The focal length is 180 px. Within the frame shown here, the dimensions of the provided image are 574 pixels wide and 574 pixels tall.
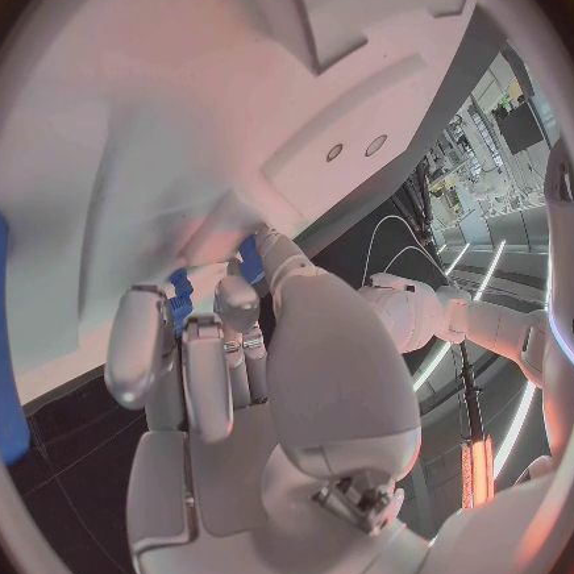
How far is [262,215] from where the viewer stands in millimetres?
126

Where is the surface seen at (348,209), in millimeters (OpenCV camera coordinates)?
(115, -116, 311)

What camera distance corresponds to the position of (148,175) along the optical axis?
0.05m

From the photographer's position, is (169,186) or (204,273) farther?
(204,273)

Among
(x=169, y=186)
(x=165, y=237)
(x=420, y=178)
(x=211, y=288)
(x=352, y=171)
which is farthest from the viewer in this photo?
(x=420, y=178)

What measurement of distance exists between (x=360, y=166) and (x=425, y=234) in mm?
609

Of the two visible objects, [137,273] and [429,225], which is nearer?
[137,273]

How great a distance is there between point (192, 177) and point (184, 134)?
19 mm

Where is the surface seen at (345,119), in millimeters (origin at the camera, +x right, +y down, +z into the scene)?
(32, -72, 77)

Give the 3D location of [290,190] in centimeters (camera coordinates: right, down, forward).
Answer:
(0.2, -5.2, 11.3)

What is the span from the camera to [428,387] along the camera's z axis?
2275mm

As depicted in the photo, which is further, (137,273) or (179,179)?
(137,273)

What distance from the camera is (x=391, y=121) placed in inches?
3.91

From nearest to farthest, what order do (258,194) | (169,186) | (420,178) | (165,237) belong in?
(169,186)
(165,237)
(258,194)
(420,178)

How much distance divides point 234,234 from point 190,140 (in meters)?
0.07

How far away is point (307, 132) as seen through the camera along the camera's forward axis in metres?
0.08

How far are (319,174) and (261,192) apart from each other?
44 millimetres

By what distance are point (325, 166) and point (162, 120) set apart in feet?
0.34

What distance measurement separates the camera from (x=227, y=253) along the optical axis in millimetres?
133

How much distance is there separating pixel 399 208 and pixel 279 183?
2.225ft

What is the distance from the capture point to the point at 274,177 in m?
0.09

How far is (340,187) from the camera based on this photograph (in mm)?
172

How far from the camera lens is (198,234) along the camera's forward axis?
0.10 m
